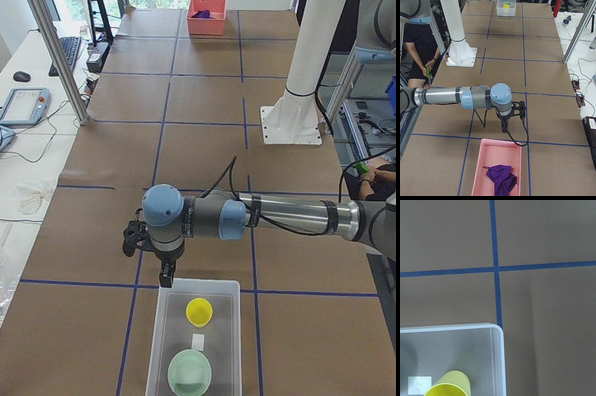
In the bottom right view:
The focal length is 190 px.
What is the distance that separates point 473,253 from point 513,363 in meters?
0.227

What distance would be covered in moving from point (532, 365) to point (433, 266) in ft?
0.890

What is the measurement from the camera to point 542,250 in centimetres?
37.6

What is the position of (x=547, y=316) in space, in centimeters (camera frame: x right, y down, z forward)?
(9.5, 3.5, 37.4)

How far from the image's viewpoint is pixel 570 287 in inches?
14.88

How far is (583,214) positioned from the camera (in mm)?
382

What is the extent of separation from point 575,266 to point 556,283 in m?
0.049

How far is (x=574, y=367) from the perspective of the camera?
375 mm

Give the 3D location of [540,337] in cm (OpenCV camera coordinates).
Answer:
(8.3, 7.7, 37.3)

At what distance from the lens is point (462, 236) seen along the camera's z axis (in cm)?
36.8

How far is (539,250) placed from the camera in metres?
0.376

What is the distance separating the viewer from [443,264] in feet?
1.196

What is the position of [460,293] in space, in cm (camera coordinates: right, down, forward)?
(-7.3, -0.9, 36.6)

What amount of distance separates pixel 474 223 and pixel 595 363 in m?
0.360

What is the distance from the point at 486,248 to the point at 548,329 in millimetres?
199

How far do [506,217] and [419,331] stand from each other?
277 millimetres

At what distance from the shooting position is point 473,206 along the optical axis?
37.0 cm

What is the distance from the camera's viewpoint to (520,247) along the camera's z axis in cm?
37.4
